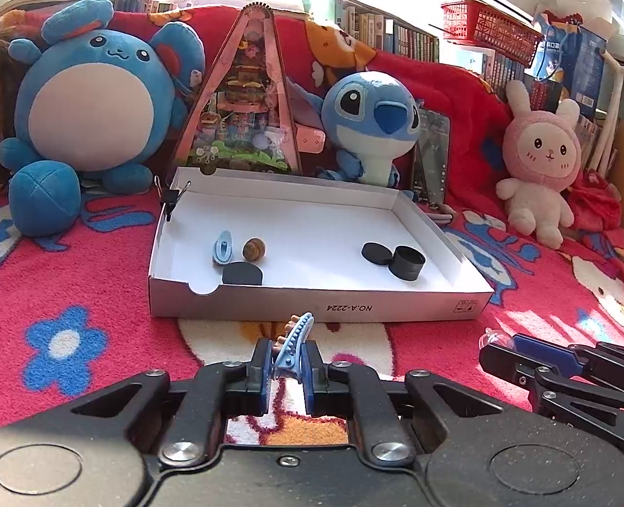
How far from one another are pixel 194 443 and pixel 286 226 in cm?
34.0

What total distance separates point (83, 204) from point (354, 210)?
338 millimetres

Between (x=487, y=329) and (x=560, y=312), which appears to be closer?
(x=487, y=329)

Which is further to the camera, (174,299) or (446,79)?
(446,79)

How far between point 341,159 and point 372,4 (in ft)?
1.061

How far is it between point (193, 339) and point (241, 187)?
244mm

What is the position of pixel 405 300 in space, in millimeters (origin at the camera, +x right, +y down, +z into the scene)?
(76, 38, 281)

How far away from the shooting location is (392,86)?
43.1cm

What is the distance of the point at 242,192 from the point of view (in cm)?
43.2

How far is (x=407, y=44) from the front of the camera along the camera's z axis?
0.564 metres

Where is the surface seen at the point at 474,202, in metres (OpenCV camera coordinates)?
(0.301, -0.094, 0.607)

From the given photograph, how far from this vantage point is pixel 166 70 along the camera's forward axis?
1.224ft

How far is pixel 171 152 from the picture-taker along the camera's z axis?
0.419m

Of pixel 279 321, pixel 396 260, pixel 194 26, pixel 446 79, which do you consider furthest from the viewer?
pixel 446 79

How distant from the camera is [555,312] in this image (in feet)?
1.236

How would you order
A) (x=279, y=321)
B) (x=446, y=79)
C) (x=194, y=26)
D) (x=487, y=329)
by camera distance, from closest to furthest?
1. (x=279, y=321)
2. (x=487, y=329)
3. (x=194, y=26)
4. (x=446, y=79)

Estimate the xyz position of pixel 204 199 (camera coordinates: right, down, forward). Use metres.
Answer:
(-0.125, -0.064, 0.403)

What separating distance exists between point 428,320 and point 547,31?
0.785 metres

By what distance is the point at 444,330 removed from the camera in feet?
0.993

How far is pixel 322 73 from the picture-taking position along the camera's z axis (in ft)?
1.632

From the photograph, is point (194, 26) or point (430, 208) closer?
point (194, 26)

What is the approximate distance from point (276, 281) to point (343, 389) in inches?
8.26

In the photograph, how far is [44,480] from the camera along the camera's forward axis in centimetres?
3.8
